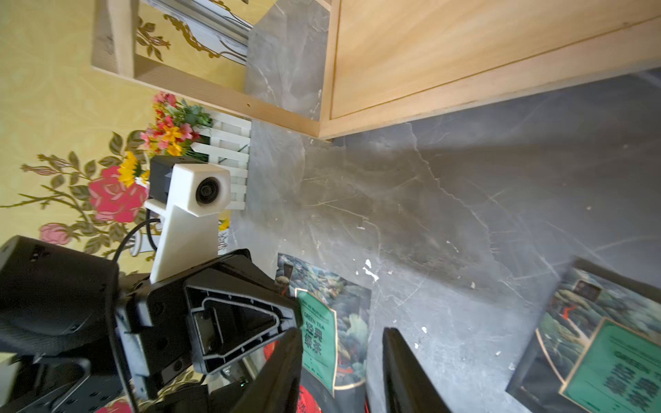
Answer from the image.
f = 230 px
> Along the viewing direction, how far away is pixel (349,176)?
296 millimeters
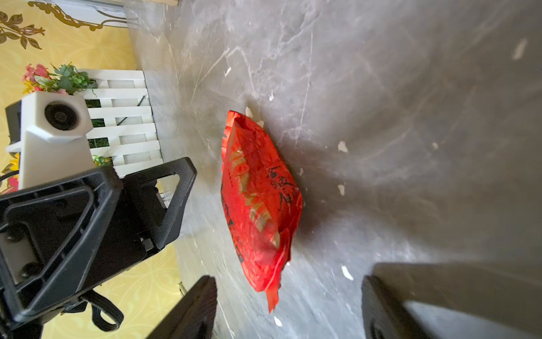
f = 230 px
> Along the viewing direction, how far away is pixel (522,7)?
47 millimeters
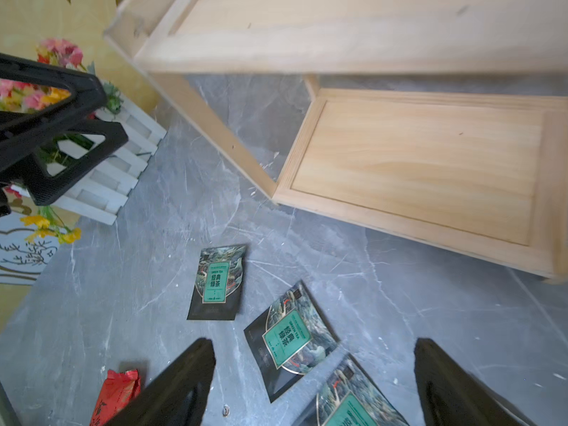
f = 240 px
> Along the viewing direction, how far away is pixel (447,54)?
81 millimeters
